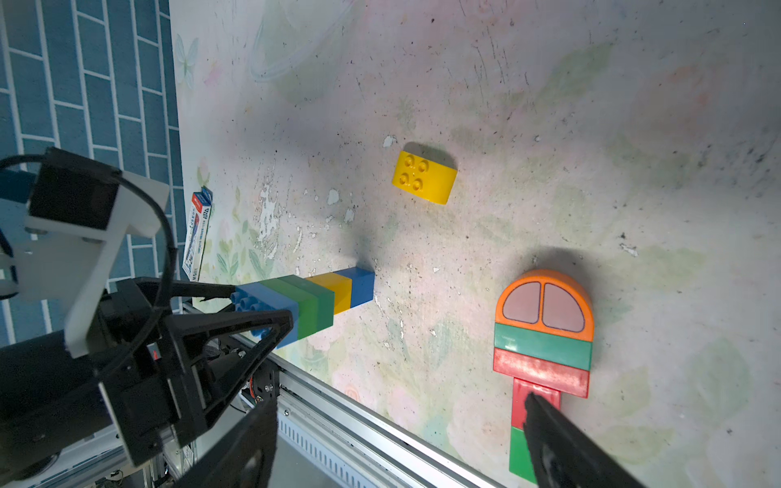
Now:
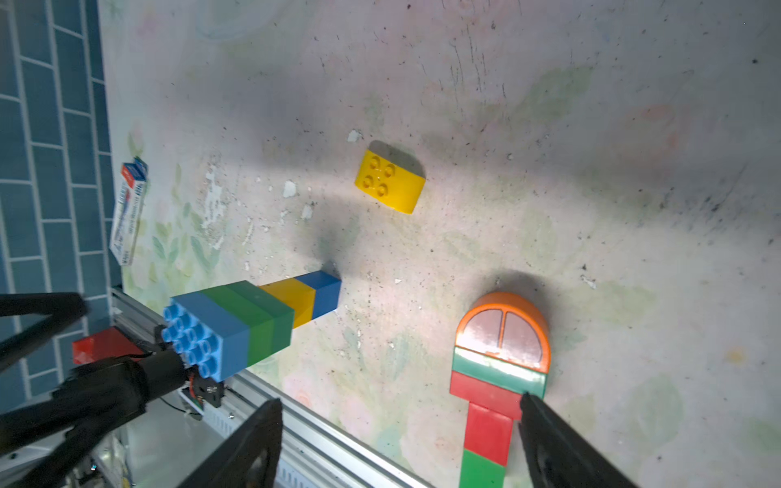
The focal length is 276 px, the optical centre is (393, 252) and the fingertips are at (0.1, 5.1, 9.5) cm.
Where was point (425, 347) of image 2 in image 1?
[466, 331]
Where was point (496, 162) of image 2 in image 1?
[524, 146]
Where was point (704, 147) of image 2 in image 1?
[740, 99]
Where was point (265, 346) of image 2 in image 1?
[311, 323]
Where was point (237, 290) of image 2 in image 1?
[287, 281]
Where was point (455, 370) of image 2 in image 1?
[497, 347]
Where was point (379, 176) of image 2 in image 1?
[414, 172]
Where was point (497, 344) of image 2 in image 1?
[538, 316]
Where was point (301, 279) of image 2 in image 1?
[340, 272]
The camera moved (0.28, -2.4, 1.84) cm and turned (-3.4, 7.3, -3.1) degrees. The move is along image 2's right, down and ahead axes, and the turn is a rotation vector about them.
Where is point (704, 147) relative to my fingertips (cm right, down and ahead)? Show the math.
Same point in image 1: (740, 99)
Lens distortion: small, but non-square pixels can throw off triangulation
Estimated depth ≈ 15.6 cm
Right of the camera ≈ 17.6 cm
Down from the camera ≈ -5.6 cm
Offset = (right, down, depth) - fingertips = (17.6, -5.6, 15.6) - (0.1, 5.1, 9.5) = (17.5, -10.7, 6.1) cm
Is that point where the fingertips would close? no
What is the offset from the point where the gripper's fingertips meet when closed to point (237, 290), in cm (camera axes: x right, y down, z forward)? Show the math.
Same point in image 1: (287, 281)
Lens distortion: small
Corrected for the turn = (287, 281) rotated by (3.4, -7.3, 3.1) degrees = (244, 259)
Shift in y = 259 - 290 = -31 px
Pixels from centre = 259 - 252 = 7 px
Depth = (focal length × move down - pixels from centre × move ahead) / shift = (276 × (-2.4) - 7 × 1.84) / (-31) = (-662.4 - 12.88) / (-31) = -675.28 / (-31) = 21.8 cm
Right of the camera = (x - centre x) × depth / focal length = (237 - 393) × 21.8 / 276 = -12.3 cm
Down from the camera = (y - centre y) × depth / focal length = (290 - 252) × 21.8 / 276 = 3.0 cm
Offset = (right, down, depth) - fingertips = (-12.3, 3.0, 21.8) - (0.1, 5.1, 9.5) = (-12.4, -2.1, 12.3) cm
Is that point where the fingertips would close? no
